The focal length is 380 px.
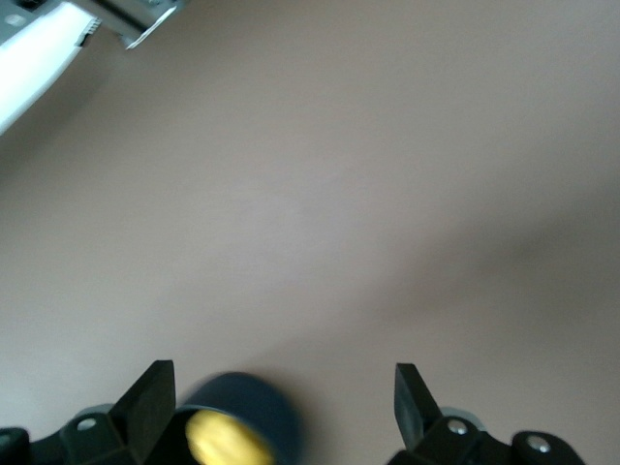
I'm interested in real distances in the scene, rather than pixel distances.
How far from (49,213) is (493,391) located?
569mm

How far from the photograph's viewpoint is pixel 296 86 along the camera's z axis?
398 millimetres

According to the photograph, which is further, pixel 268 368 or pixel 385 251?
pixel 268 368

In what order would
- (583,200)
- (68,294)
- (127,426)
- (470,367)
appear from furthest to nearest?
(68,294), (470,367), (583,200), (127,426)

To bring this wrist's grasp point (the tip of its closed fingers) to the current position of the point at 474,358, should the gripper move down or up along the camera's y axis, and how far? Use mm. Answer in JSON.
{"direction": "down", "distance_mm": 68}

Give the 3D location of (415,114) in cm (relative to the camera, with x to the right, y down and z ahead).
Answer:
(10.3, -12.0, 37.5)

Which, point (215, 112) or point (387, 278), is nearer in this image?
point (387, 278)

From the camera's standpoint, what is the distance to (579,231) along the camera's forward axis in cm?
35.0

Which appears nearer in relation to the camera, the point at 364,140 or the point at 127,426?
the point at 127,426

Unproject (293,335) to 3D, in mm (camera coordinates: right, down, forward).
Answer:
(-22, 114, 421)

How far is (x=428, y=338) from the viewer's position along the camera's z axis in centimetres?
38.9

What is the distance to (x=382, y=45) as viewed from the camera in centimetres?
37.6

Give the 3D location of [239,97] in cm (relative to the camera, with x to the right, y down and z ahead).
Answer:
(-8.0, -15.1, 41.3)

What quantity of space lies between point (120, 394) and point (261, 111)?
1.300 ft

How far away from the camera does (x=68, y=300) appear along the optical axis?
0.48 metres

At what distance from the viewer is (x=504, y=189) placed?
362mm

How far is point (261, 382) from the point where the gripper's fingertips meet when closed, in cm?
29.6

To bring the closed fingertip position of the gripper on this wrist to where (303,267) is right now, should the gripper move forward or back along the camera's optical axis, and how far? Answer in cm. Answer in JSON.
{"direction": "forward", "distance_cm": 24.9}

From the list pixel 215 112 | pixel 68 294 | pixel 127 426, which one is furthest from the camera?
pixel 68 294

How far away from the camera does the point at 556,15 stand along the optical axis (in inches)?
13.37

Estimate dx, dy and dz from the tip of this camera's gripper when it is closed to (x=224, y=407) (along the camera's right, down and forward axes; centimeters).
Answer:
(-7.7, 11.2, 20.6)

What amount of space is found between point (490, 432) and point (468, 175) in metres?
0.26

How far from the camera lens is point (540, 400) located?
0.37 m

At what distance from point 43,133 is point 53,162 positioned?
4.0 centimetres

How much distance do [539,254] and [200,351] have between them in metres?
0.38

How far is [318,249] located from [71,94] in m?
0.37

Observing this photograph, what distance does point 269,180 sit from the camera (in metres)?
0.41
